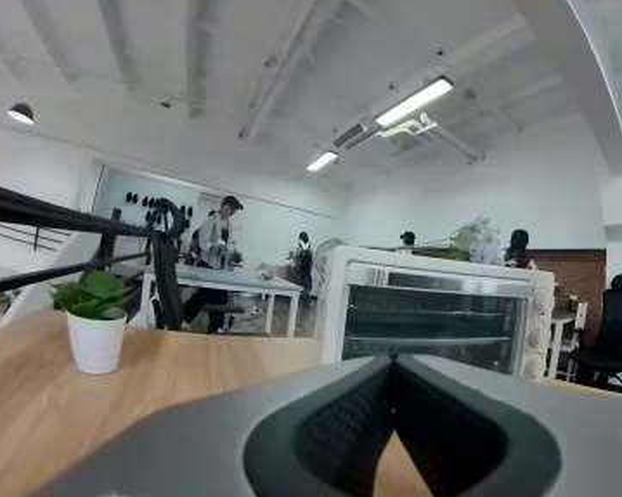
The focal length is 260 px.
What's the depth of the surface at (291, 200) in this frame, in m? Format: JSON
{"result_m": 5.83}
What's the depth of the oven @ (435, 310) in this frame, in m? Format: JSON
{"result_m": 0.38}
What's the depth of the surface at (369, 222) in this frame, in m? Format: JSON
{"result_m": 5.74}
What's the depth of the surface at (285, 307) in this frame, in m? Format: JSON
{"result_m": 4.90}
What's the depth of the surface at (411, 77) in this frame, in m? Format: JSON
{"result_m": 2.80}
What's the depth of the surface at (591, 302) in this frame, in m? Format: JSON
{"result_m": 1.65}
